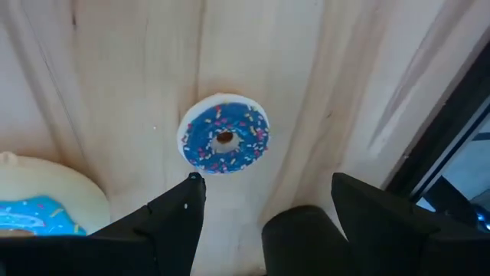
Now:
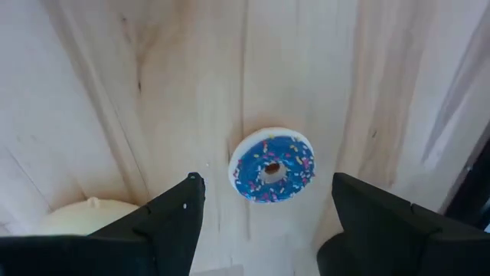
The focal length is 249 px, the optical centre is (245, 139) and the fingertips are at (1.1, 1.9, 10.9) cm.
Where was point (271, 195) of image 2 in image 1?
[221, 166]
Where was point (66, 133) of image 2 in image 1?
out of view
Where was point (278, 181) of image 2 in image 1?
[229, 151]
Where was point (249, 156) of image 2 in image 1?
[201, 122]
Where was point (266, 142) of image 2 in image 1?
[219, 108]
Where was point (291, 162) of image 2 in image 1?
[245, 132]
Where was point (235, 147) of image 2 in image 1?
[186, 111]
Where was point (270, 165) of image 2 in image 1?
[223, 134]
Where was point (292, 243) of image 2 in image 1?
[240, 218]
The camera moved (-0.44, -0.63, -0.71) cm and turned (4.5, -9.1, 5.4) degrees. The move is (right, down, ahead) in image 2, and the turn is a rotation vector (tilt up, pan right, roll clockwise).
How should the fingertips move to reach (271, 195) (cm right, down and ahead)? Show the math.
Same point in image 1: (221, 166)
Lens distortion: small
With the camera's turn undone = (221, 166) rotated by (-4.5, 9.1, -5.4) degrees = (264, 186)
Shift in y = 186 − 195 = -9 px, too small to triangulate
Depth ≈ 13.7 cm
Right of the camera = (x − centre x) × depth / focal length = (271 − 245) × 13.7 / 249 = 1.4 cm
Down from the camera = (y − centre y) × depth / focal length = (195 − 139) × 13.7 / 249 = 3.1 cm
Offset = (right, down, depth) − fingertips = (1.4, 3.1, 13.7) − (1.1, 1.9, 10.9) = (0.3, 1.2, 2.8) cm
Between the fingers? no
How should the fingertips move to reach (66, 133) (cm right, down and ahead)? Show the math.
Same point in image 1: out of view, so can't triangulate
Depth ≈ 11.7 cm
Right of the camera = (x − centre x) × depth / focal length = (66 − 245) × 11.7 / 249 = -8.4 cm
Down from the camera = (y − centre y) × depth / focal length = (133 − 139) × 11.7 / 249 = -0.3 cm
Offset = (right, down, depth) − fingertips = (-8.4, -0.3, 11.7) − (1.1, 1.9, 10.9) = (-9.5, -2.2, 0.8) cm
Between the fingers? no
